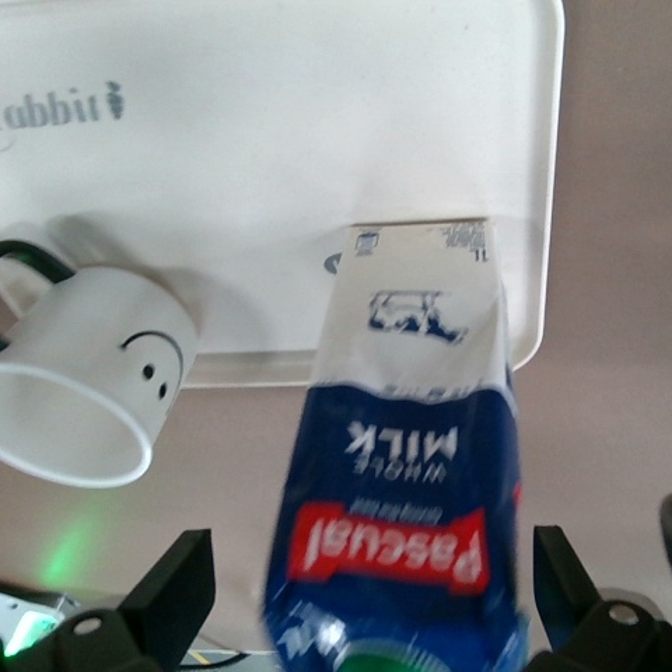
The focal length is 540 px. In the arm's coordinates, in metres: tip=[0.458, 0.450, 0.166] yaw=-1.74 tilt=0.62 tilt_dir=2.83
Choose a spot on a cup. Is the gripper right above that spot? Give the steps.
Cup: at (67, 399)
Where the gripper would land: (373, 535)
Error right in the picture ~ -0.186 m
Error up in the picture ~ -0.067 m, after correcting for the viewing angle (in raw pixels, the point is above the landing spot)
Picture right, in the arm's axes = (cos(yaw), sin(yaw)) = (cos(-1.74), sin(-1.74)) = (-0.168, -0.986)
Picture up, in the arm's axes = (-sin(yaw), cos(yaw)) = (0.986, -0.168)
Move = error right * picture right + error up * picture up = -0.186 * (-0.168, -0.986) + (-0.067) * (0.986, -0.168) = (-0.035, 0.195) m
Target = tip + move = (0.458, 0.450) + (-0.035, 0.195) = (0.423, 0.645) m
Length of the move = sqrt((-0.035)**2 + 0.195**2) = 0.198 m
Lined up (within 0.02 m)? 0.198 >= 0.02, so no
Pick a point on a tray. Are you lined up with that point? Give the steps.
Tray: at (199, 146)
Where the gripper would land: (373, 535)
Error right in the picture ~ -0.101 m
Error up in the picture ~ 0.053 m
Picture right, in the arm's axes = (cos(yaw), sin(yaw)) = (cos(-1.74), sin(-1.74)) = (-0.168, -0.986)
Picture up, in the arm's axes = (-sin(yaw), cos(yaw)) = (0.986, -0.168)
Move = error right * picture right + error up * picture up = -0.101 * (-0.168, -0.986) + 0.053 * (0.986, -0.168) = (0.069, 0.091) m
Target = tip + move = (0.458, 0.450) + (0.069, 0.091) = (0.527, 0.541) m
Length of the move = sqrt(0.069**2 + 0.091**2) = 0.114 m
Lined up (within 0.02 m)? 0.114 >= 0.02, so no
